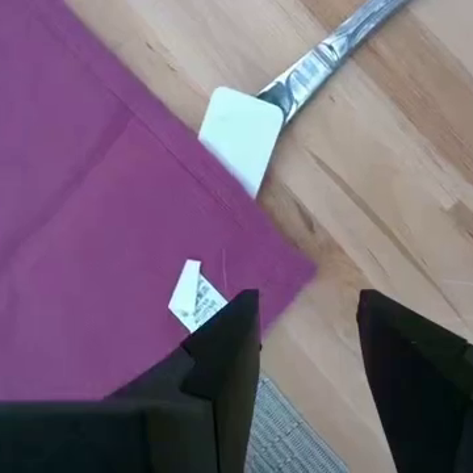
Q: Does the magenta cloth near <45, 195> lie on the left-hand or right-hand side of the gripper?
A: Left.
Q: Along the approach vector, what's the offset from the TCP to the small white tag near <193, 288>? Roughly is fine.
A: About 9 centimeters.
Q: Does the end effector have to travel left to line up with the small white tag near <193, 288>?
A: Yes.
Q: How far ahead, along the approach direction, is the magenta cloth from the gripper fingers? Roughly is fine.
A: About 11 centimeters.
